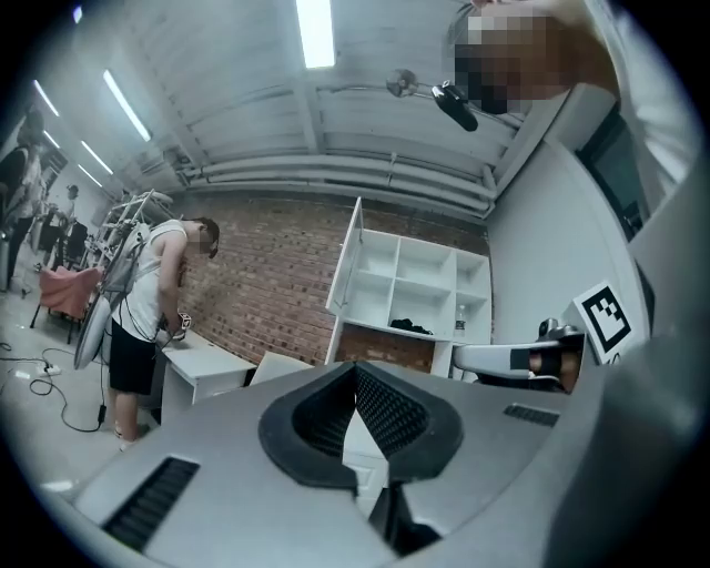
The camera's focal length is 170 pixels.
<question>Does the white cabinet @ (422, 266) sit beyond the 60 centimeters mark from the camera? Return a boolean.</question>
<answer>true</answer>
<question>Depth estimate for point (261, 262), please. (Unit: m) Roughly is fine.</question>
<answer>1.46</answer>
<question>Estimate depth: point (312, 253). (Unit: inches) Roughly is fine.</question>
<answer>58</answer>
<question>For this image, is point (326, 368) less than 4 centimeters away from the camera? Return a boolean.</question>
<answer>false</answer>
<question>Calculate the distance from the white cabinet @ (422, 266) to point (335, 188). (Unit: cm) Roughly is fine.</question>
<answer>115</answer>
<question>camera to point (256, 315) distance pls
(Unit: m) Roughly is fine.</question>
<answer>1.29</answer>
